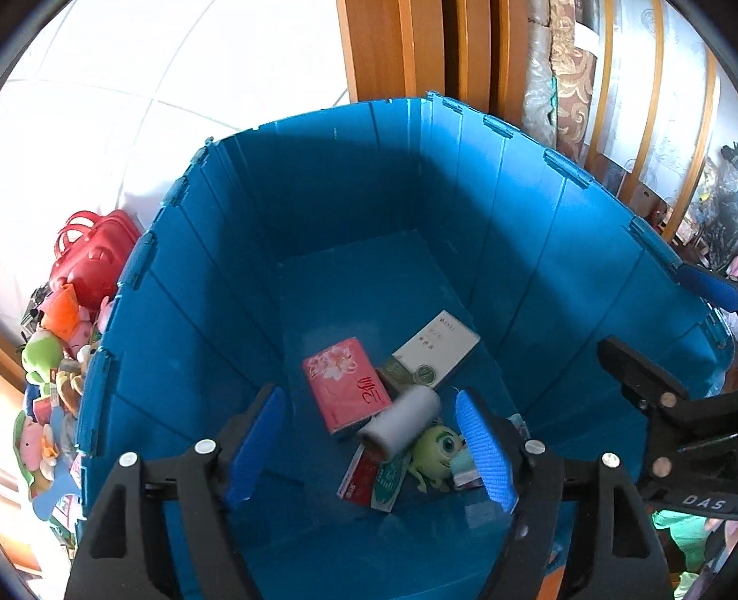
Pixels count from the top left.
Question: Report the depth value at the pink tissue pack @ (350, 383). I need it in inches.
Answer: 15.2in

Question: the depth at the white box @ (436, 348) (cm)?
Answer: 40.7cm

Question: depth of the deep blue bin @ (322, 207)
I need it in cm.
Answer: 52.6cm

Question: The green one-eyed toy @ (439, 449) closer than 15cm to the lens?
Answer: no

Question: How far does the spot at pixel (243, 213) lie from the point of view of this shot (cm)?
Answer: 44.0cm

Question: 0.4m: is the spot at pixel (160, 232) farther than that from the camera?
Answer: no

